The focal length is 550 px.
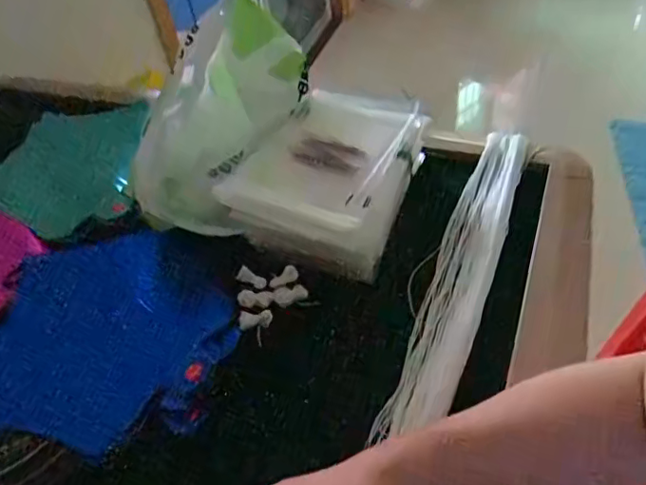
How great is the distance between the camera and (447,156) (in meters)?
0.651

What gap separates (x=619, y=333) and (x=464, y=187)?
0.500 meters

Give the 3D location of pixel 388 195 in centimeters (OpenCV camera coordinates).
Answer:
(6.4, -4.6, 54.2)

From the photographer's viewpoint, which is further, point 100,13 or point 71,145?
point 100,13

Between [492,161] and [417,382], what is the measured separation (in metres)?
0.301

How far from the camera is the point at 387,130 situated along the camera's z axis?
625 millimetres

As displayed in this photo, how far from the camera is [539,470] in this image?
359 millimetres

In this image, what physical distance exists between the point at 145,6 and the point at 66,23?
0.242 meters

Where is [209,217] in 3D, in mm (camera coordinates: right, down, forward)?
(-127, -28, 616)

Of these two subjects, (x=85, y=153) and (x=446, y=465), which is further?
(x=85, y=153)

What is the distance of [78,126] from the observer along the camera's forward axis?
2.397 feet

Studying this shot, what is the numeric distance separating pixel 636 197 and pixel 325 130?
46.5 cm

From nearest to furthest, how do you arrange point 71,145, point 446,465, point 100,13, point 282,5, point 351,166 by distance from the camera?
point 446,465
point 351,166
point 71,145
point 100,13
point 282,5

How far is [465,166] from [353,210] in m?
0.186

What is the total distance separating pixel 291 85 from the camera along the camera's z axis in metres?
0.625

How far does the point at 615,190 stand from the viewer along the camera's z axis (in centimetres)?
134.6

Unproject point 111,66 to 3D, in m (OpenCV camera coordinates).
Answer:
(-0.624, -0.520, 1.632)

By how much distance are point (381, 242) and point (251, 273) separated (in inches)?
5.32

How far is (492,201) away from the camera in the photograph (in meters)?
0.608

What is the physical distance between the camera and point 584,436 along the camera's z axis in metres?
0.360

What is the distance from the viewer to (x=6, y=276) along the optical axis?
22.96 inches

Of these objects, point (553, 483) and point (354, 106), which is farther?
point (354, 106)

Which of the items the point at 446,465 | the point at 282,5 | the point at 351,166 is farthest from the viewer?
the point at 282,5
